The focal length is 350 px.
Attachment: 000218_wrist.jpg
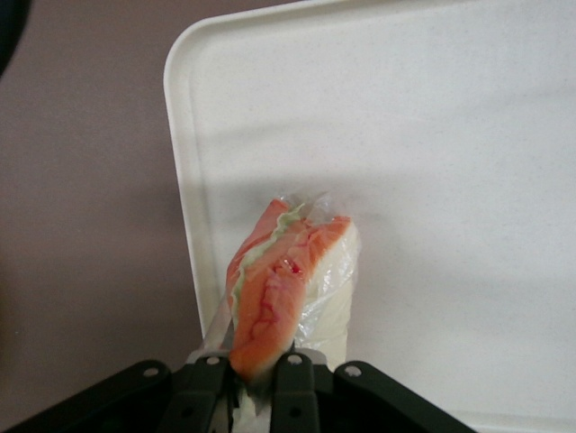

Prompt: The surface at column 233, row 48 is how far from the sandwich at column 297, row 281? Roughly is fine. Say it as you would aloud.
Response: six inches

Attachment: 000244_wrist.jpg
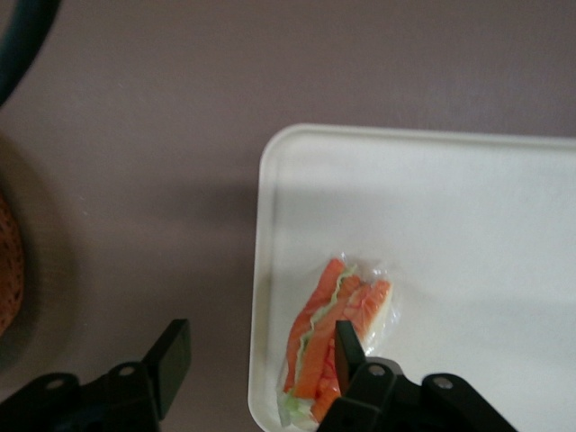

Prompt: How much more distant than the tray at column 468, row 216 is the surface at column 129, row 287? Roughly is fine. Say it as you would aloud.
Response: three inches

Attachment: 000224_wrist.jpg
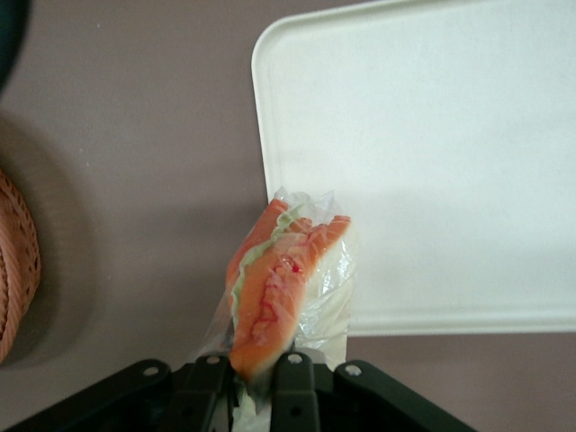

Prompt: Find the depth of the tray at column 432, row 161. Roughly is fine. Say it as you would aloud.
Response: eleven inches

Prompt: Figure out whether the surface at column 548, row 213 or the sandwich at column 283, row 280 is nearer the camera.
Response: the sandwich at column 283, row 280

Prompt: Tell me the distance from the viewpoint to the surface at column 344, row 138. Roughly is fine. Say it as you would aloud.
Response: eleven inches

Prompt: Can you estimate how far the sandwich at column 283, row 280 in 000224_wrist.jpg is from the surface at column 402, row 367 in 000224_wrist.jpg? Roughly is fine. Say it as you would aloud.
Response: ten inches

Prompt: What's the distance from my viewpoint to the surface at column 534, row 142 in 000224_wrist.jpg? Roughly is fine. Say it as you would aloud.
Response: ten inches

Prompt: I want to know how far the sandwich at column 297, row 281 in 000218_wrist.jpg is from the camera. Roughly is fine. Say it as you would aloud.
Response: six inches

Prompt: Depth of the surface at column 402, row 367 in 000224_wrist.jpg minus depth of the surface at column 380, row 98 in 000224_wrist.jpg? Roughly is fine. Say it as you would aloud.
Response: two inches

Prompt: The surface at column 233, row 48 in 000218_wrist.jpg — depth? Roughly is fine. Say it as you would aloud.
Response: eight inches

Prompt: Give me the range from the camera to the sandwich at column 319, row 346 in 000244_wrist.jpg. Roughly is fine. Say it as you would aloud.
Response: eight inches

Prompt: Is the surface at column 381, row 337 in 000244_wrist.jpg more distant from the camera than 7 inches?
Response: yes

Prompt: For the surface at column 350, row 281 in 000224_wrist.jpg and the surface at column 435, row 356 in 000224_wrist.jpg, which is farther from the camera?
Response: the surface at column 435, row 356 in 000224_wrist.jpg

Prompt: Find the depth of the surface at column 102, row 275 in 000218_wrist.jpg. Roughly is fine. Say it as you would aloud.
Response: ten inches

